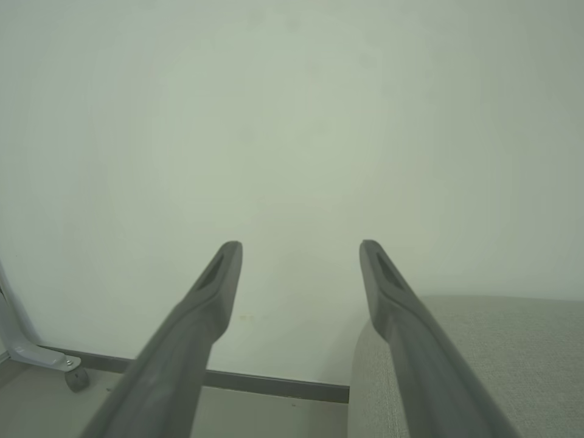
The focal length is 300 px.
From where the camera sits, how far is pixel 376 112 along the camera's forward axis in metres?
0.44

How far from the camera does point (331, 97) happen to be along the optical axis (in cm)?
45.1

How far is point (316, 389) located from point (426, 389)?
0.66 m

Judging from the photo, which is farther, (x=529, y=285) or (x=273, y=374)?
(x=273, y=374)

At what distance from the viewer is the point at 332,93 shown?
44.9cm

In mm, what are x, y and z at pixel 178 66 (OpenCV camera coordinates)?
(-175, -237, 493)

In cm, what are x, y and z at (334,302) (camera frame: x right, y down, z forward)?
(8.2, 15.9, 55.2)

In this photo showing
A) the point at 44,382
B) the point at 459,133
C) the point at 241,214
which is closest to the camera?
the point at 459,133

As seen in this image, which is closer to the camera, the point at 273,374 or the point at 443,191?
the point at 443,191

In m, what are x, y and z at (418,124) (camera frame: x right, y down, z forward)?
(0.183, -0.137, 0.431)

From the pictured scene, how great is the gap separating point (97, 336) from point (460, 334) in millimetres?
806

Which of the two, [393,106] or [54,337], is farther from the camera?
[54,337]

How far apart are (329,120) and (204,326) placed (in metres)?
0.43

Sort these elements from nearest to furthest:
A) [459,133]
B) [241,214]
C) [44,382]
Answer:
1. [459,133]
2. [241,214]
3. [44,382]

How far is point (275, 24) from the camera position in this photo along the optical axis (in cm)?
43.9

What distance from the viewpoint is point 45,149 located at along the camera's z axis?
1.980 ft

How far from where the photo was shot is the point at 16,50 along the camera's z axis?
553mm

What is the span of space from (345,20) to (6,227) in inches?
32.06

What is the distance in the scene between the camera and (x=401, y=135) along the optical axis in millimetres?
442

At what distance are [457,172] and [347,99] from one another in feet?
0.65

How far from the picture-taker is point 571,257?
423 mm

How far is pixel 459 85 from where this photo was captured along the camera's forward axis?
40.2 centimetres

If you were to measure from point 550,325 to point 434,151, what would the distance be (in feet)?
0.92
